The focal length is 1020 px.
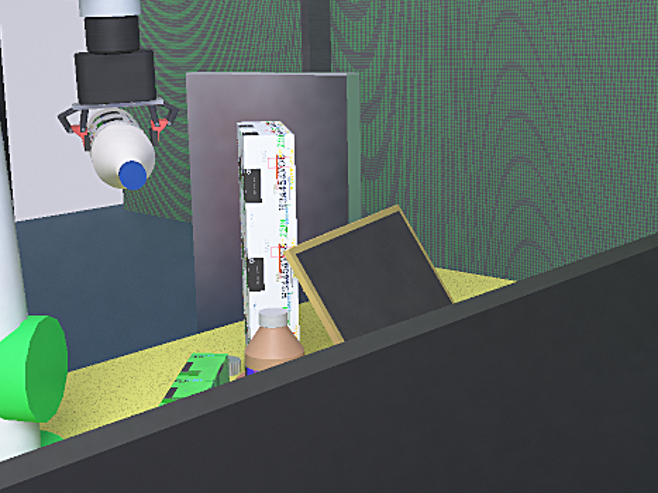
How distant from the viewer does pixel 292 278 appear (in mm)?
1173

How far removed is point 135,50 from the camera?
1211 mm

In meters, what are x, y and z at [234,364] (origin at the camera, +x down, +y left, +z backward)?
(0.144, 0.116, -1.241)

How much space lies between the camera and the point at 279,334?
1018 mm

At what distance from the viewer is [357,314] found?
1172mm

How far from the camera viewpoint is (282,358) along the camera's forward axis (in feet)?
3.310

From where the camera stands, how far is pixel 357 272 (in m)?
1.219

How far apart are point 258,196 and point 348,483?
71.3cm

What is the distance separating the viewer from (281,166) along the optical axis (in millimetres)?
1145

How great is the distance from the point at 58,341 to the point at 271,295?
0.999 feet

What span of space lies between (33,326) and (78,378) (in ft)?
1.217

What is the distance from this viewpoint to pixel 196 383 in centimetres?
94.9

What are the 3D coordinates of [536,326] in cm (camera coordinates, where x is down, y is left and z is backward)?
(4.4, -11.4, -56.6)

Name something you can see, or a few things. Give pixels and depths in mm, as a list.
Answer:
- bottle (120,150): 1178 mm
- box (267,221): 1155 mm
